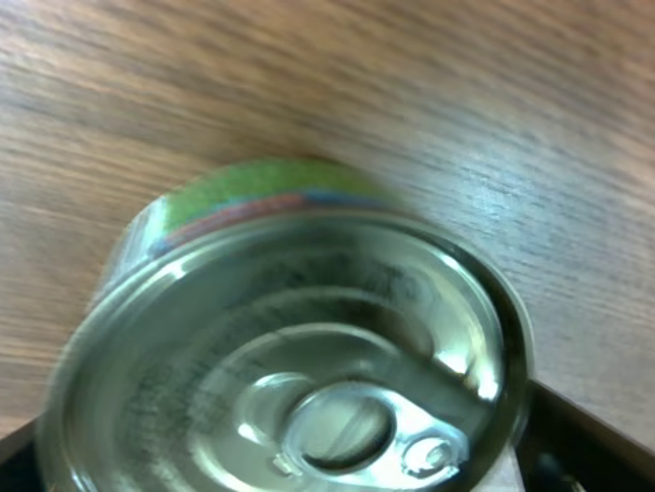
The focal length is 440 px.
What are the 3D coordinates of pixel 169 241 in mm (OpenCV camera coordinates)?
(-23, -1, 63)

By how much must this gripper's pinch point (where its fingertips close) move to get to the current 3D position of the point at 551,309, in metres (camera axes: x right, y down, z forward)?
(0.062, -0.017, 0.022)

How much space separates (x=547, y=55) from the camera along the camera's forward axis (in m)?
0.088

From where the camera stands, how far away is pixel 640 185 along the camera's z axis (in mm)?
108

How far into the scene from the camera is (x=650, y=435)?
6.09 inches

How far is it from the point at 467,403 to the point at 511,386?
12 mm

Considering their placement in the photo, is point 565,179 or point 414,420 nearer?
point 414,420

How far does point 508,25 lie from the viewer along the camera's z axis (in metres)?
0.084

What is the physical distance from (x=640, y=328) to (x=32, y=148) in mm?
157

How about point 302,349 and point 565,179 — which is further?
point 565,179

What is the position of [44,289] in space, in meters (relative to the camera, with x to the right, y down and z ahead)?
(-0.053, 0.008, 0.081)

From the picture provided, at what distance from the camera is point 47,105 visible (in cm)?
6.9

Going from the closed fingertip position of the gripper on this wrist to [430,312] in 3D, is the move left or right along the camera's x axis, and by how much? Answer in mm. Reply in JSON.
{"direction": "right", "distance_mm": 20}

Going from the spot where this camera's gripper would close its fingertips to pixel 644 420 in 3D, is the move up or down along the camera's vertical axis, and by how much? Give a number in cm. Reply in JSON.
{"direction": "down", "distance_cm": 2.5}

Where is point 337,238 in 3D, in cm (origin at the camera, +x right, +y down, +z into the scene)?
(0.1, -0.1, 6.6)

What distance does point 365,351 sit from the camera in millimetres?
70

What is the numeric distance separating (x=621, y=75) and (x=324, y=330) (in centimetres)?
8.4

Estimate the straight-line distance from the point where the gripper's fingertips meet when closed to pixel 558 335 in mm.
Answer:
72

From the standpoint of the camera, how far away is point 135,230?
0.080 m

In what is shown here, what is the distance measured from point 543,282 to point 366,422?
0.065 metres

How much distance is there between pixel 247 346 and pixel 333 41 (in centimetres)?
5.3

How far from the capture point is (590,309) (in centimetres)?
12.1

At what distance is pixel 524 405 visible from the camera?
0.088 meters

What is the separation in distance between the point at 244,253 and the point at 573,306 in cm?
9.7
